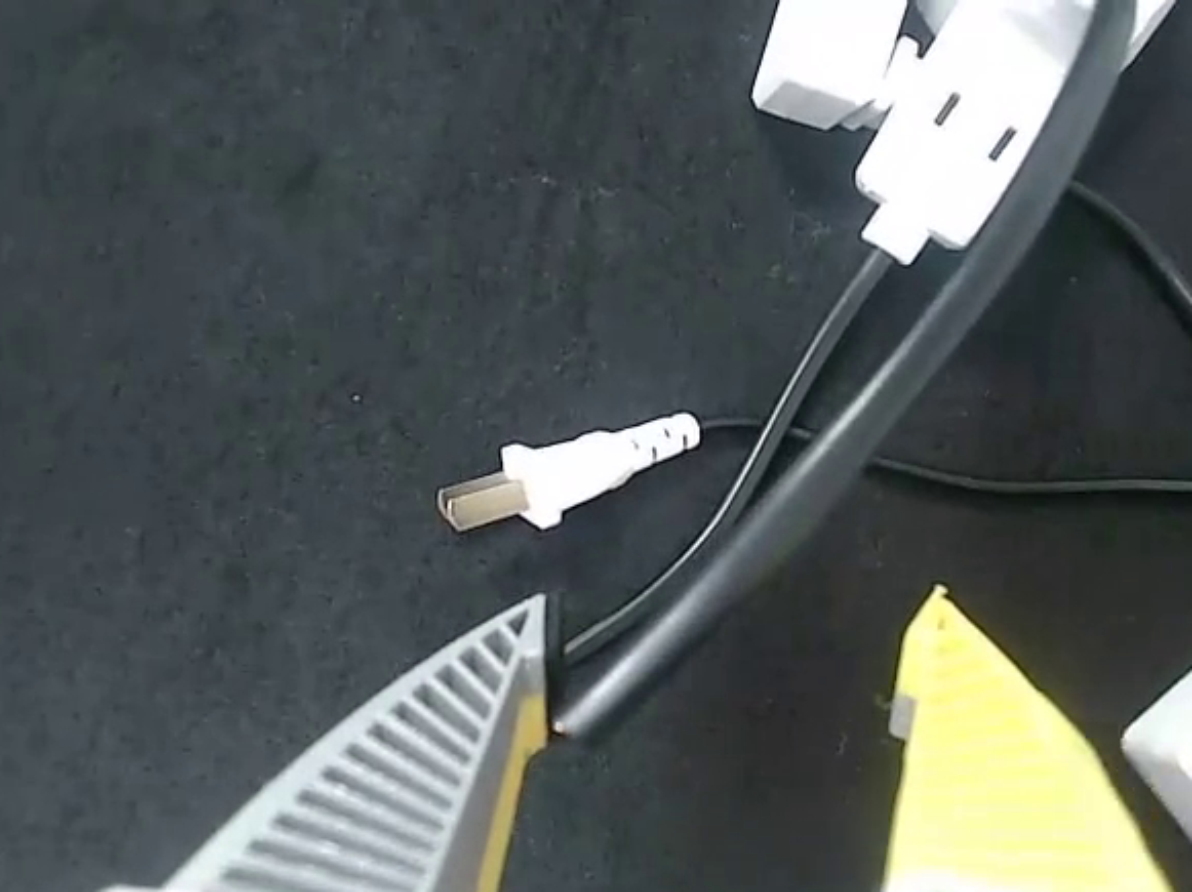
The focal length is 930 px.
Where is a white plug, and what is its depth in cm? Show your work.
Pixel: (540, 482)
Endpoints: (437, 502), (660, 463)
Span in pixels = sqrt((660 - 437)**2 + (502 - 463)**2) = 226 px
Real span ~ 4.5 cm
Distance from the camera = focal length * real span / span in pixels = 930 * 4.5 / 226 = 18.5 cm
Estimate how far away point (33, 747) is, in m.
0.179
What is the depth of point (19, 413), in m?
0.189
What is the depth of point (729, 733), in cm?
18.4
